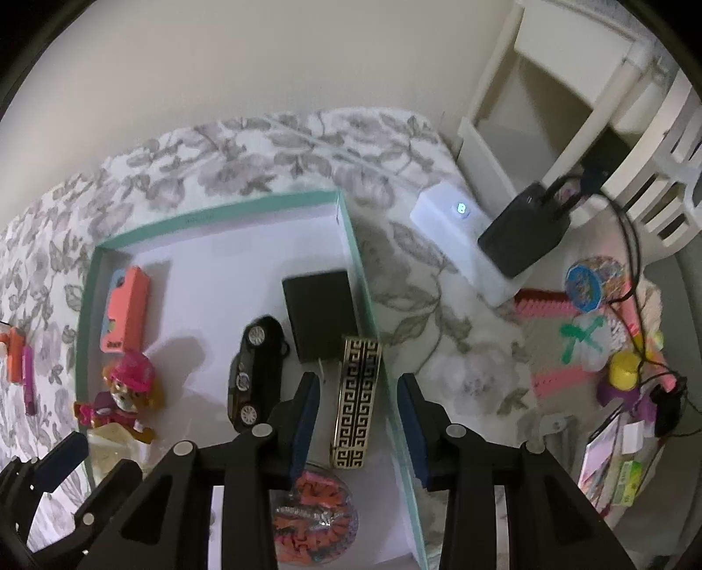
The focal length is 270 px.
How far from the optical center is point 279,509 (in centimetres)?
11.6

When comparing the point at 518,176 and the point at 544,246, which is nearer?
the point at 544,246

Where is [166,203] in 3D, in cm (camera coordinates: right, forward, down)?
(-19.3, 21.0, -10.7)

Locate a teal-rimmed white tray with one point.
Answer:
(85, 307)

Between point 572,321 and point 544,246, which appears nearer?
point 544,246

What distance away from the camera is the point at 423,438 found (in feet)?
0.242

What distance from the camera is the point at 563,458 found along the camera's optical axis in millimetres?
163

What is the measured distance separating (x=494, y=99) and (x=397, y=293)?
0.401 meters

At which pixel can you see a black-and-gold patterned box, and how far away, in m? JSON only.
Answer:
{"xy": [356, 401], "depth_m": 0.143}

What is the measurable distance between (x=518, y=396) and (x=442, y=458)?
0.550 ft

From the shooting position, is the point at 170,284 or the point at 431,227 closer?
the point at 170,284

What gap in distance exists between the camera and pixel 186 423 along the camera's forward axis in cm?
14.8

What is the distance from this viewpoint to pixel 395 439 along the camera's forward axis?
157 millimetres

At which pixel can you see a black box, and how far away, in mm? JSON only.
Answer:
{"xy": [323, 313], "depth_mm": 161}

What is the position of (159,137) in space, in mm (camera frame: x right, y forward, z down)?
(-278, 248, -243)

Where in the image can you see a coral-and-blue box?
[122,309]

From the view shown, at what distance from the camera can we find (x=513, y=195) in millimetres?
267

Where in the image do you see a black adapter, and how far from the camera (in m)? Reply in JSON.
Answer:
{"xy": [524, 234], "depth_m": 0.152}

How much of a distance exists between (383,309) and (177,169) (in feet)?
0.907

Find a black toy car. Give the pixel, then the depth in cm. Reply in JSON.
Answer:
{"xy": [254, 372], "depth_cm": 13.8}

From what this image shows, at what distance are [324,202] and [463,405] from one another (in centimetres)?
19.2

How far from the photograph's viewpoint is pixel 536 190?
5.59 inches

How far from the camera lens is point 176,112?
0.239 m
